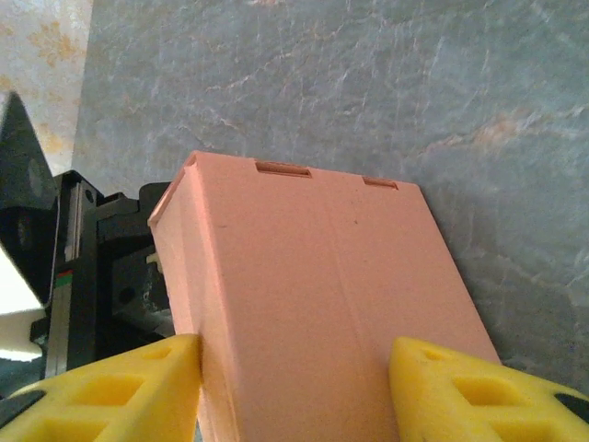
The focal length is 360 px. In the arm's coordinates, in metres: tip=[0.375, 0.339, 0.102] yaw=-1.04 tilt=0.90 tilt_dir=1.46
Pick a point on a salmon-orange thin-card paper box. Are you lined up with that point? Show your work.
Salmon-orange thin-card paper box: at (299, 267)
Going straight down, the gripper lands at: (299, 353)
Gap right in the image ≈ -0.001 m
Gap up in the image ≈ 0.022 m
Image right, in the arm's axes = (cos(yaw), sin(yaw)) = (cos(-1.04), sin(-1.04)) = (0.506, -0.862)
Image up, in the arm's axes = (-sin(yaw), cos(yaw)) = (0.862, 0.506)
Move = gap right × image right + gap up × image up = -0.001 × (0.506, -0.862) + 0.022 × (0.862, 0.506) = (0.018, 0.012) m
Goal = tip + move = (0.375, 0.339) + (0.018, 0.012) = (0.393, 0.351) m
Distance to move = √(0.018² + 0.012²) = 0.022 m
Lined up (within 0.02 m)? 0.022 ≥ 0.02, so no
